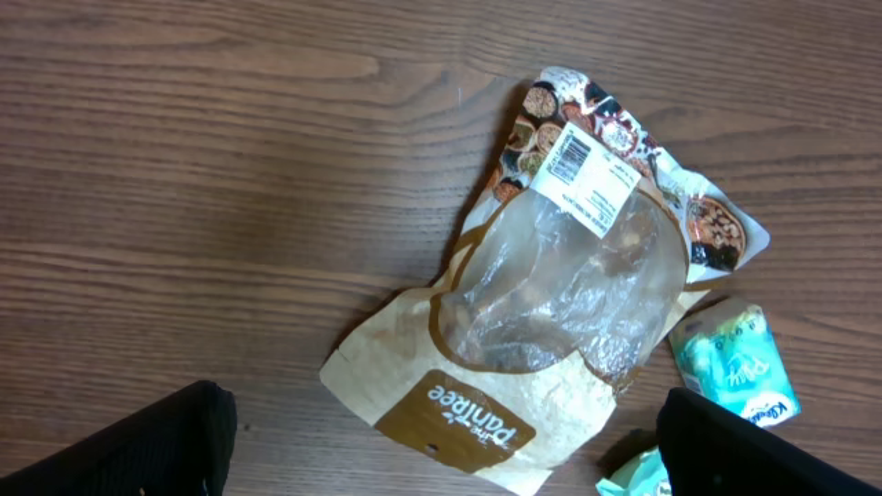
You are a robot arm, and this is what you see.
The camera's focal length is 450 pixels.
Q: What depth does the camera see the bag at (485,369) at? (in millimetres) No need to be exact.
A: 221 mm.
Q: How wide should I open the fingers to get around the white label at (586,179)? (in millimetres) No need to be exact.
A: 44 mm.
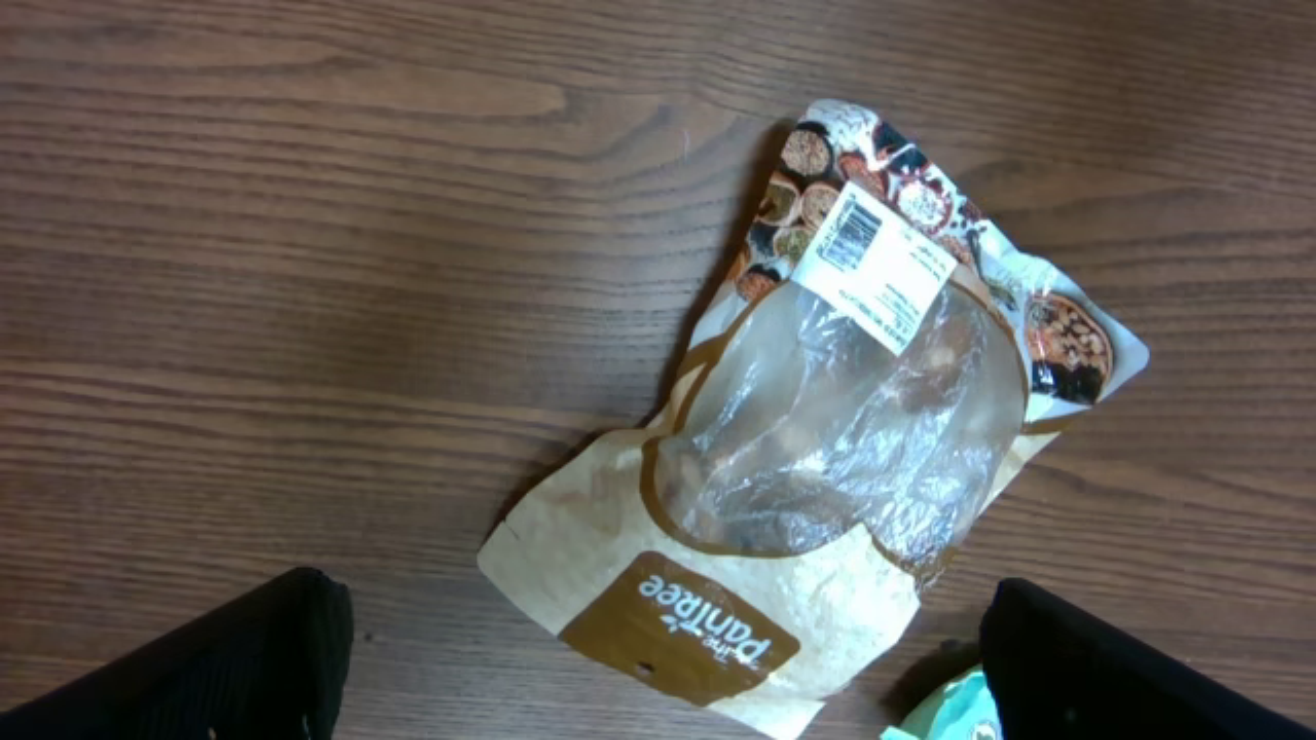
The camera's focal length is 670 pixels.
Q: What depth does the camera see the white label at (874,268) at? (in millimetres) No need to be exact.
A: 216 mm.
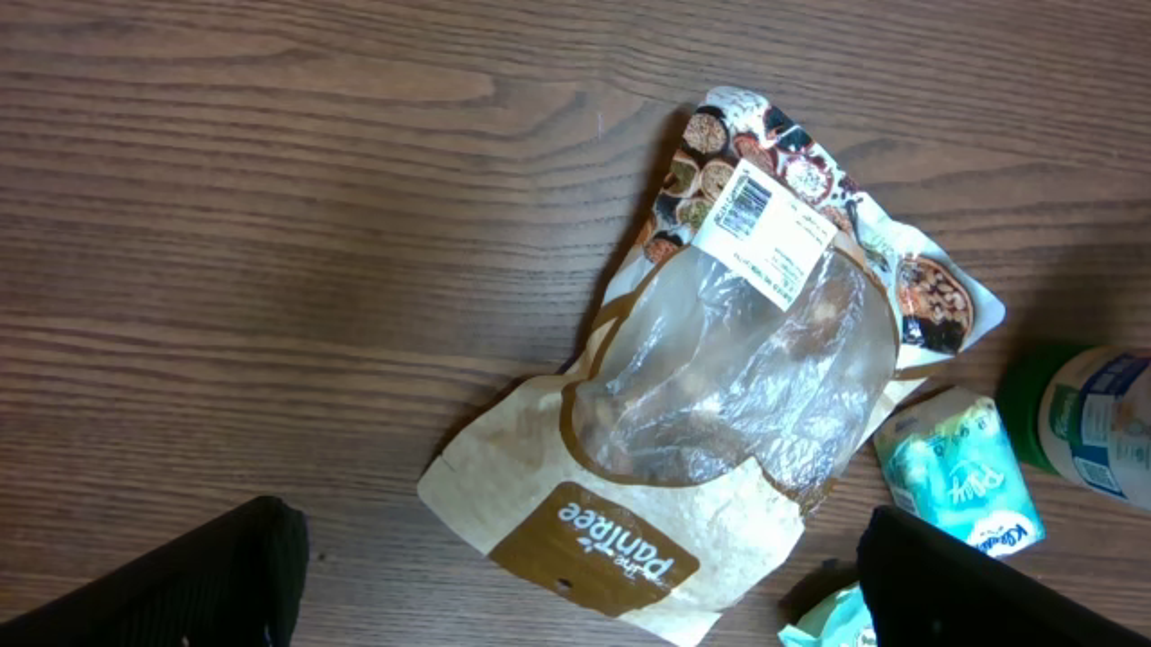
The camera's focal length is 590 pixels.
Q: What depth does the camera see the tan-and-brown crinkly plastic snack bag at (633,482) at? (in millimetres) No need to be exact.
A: 224 mm.
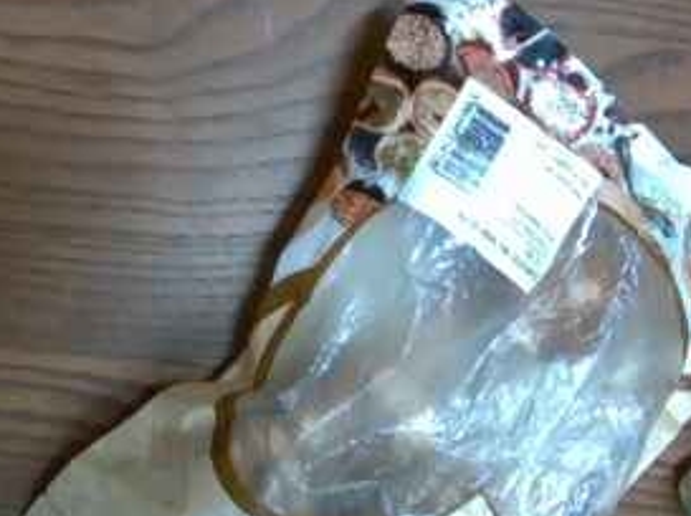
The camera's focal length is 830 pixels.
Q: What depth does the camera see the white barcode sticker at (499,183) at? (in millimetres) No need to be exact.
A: 221 mm.
